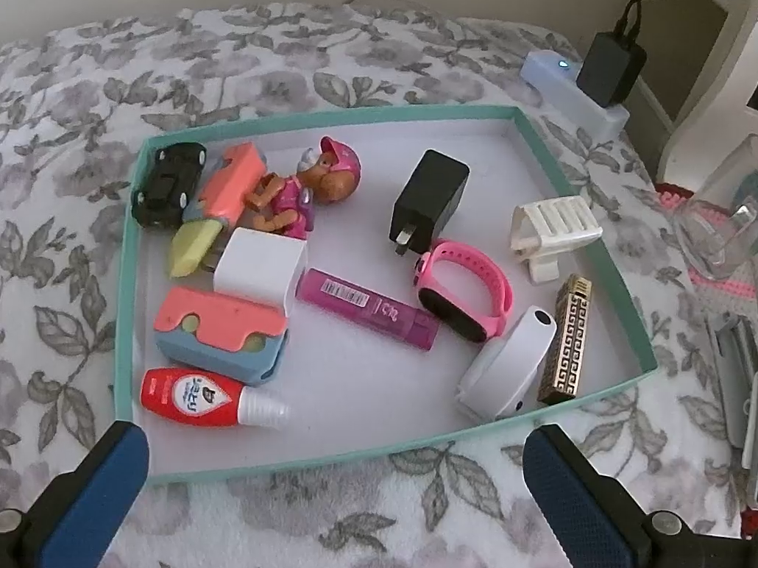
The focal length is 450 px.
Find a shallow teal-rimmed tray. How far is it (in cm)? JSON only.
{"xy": [391, 134], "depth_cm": 33.0}
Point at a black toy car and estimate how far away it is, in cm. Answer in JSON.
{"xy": [170, 184], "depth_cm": 27.1}
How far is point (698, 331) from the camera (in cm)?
25.6
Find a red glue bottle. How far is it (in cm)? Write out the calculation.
Position in the image: (190, 396)
Edge pixels: (209, 426), (218, 374)
Apparent span = sqrt((218 - 209)**2 + (426 - 374)**2) = 53 px
True span ~ 2.6 cm
Distance = focal length * true span / apparent span = 450 * 2.6 / 53 = 22.1 cm
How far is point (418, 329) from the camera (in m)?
0.241
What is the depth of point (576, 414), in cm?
22.8
